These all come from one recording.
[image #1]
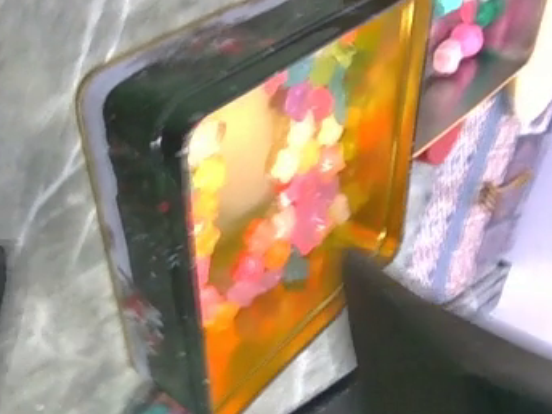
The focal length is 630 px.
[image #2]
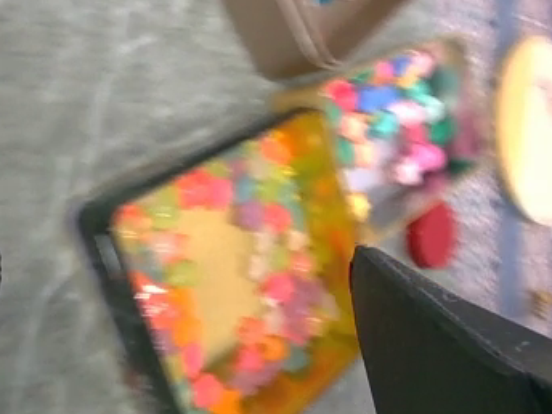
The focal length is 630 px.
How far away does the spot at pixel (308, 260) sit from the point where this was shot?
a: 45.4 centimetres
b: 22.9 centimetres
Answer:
a
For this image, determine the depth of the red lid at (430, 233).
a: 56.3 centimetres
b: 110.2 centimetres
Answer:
a
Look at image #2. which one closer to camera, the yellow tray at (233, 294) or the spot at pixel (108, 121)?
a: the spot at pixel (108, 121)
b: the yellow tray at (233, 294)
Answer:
a
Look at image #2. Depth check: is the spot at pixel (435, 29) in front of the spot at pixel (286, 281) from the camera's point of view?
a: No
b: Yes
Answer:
a
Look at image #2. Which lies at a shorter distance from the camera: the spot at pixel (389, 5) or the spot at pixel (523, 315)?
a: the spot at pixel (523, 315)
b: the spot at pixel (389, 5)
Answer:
b
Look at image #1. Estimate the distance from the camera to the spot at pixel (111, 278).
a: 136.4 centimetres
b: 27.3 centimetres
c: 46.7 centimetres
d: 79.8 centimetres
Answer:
b
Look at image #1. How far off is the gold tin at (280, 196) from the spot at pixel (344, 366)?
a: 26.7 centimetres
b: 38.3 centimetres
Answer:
a
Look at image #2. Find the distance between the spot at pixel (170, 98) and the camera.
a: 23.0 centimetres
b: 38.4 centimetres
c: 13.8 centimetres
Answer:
b
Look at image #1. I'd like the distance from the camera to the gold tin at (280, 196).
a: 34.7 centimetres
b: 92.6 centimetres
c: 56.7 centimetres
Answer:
a
